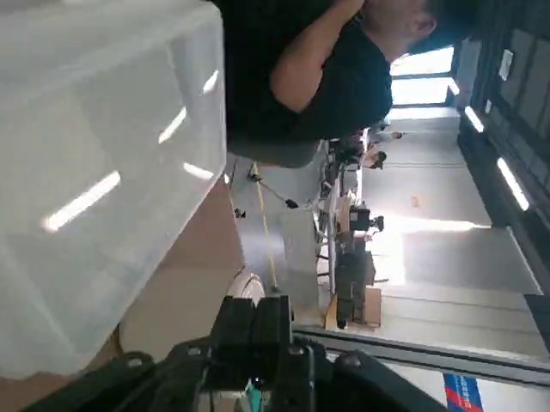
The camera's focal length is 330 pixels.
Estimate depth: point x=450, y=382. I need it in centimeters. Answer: 313.8 centimeters.
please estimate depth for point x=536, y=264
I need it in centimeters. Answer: 440.5 centimeters.
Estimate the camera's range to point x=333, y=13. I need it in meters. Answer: 0.594 meters.
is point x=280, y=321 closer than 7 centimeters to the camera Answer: No.
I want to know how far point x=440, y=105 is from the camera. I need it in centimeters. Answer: 633.4 centimeters.
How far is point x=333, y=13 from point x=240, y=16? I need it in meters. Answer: 0.176 meters.
